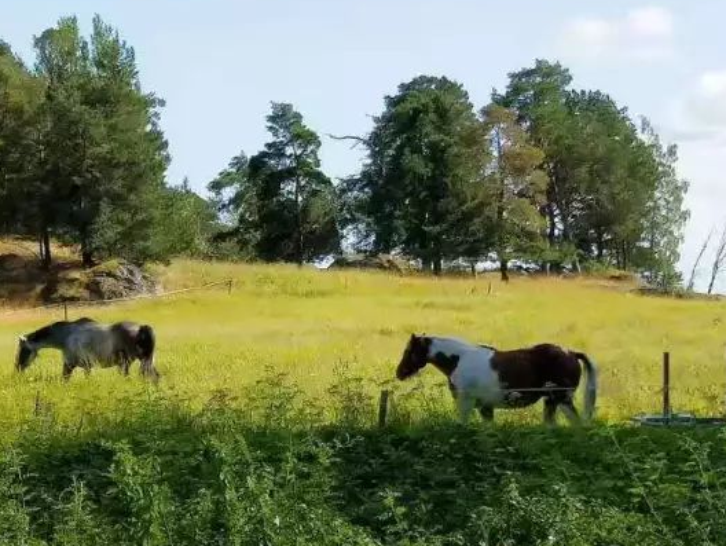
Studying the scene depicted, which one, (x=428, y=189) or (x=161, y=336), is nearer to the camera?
(x=161, y=336)

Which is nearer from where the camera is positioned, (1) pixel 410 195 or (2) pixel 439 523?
(2) pixel 439 523

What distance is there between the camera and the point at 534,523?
9.80 meters

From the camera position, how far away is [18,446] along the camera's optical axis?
13.0m

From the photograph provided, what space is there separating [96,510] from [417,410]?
9.99 metres

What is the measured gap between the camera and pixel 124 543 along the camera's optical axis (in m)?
8.82

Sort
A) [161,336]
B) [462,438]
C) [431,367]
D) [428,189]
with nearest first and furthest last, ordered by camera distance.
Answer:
1. [462,438]
2. [431,367]
3. [161,336]
4. [428,189]

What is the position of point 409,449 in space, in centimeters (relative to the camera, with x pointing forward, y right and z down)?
(1389, 49, 189)

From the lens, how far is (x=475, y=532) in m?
9.86

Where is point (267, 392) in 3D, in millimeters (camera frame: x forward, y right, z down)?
(18952, -1412, 1765)

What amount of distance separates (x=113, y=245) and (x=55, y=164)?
5.51 metres

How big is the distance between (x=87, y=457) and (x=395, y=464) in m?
3.13

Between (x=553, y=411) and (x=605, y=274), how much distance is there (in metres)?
57.9

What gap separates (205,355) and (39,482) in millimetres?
19042

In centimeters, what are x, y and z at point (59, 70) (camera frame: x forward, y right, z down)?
(7792, -1851, -1236)

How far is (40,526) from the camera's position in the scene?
10.1 metres

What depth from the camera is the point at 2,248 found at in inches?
2838

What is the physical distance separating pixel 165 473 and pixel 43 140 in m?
58.7

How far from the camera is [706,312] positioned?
46.7m

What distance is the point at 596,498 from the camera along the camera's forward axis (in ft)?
35.4

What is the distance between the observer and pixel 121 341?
27.7 meters

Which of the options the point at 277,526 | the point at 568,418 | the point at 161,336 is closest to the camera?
the point at 277,526

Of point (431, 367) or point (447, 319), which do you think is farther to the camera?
point (447, 319)
